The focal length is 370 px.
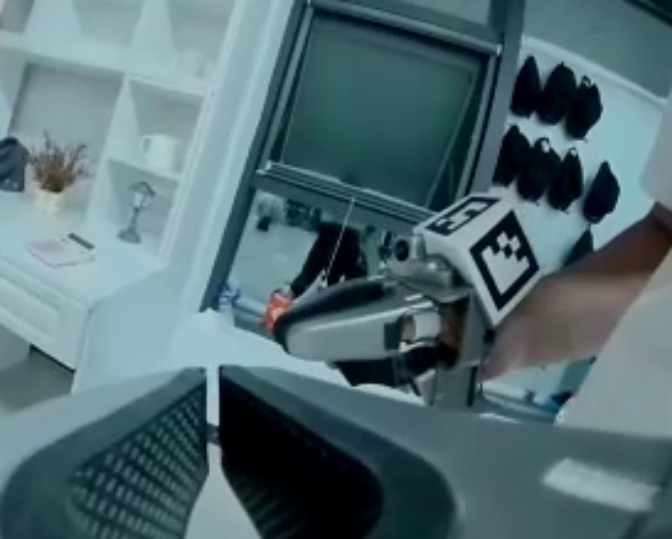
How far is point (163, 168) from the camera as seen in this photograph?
3.121 ft

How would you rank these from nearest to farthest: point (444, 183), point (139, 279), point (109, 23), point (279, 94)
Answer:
point (139, 279)
point (109, 23)
point (279, 94)
point (444, 183)

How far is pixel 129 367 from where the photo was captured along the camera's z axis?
95.7 centimetres

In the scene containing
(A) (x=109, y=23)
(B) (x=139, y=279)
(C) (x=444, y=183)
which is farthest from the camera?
(C) (x=444, y=183)

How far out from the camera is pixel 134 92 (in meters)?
0.91

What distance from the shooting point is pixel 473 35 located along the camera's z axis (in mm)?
1439

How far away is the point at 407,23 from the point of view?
140.9 centimetres

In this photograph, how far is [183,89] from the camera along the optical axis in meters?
0.87

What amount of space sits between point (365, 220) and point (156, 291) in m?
0.92

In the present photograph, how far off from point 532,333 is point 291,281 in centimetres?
147.0

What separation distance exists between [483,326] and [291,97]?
147.0cm

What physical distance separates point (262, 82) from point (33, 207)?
95.8cm

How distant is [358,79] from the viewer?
1522 millimetres

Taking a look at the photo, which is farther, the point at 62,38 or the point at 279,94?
the point at 279,94

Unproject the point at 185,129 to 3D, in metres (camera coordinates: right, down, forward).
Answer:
(-0.506, -0.488, 1.157)

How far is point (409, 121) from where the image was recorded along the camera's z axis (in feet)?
5.19

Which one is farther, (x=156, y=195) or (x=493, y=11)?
(x=493, y=11)

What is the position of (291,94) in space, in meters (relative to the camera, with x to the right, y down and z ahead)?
(-0.157, -0.742, 1.485)

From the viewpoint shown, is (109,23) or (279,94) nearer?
(109,23)

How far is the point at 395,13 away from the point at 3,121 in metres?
1.76

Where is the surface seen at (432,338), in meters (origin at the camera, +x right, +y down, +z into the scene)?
(0.070, 0.050, 0.286)

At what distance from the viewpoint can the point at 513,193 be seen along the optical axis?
5.447ft

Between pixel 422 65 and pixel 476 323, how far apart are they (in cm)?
157.2
